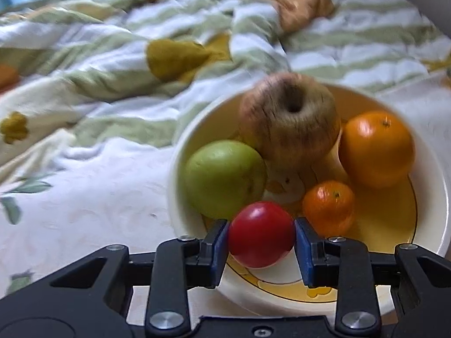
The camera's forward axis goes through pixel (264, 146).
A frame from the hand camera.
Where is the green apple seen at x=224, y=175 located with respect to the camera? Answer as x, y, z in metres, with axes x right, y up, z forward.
-0.023, -0.013, 0.191
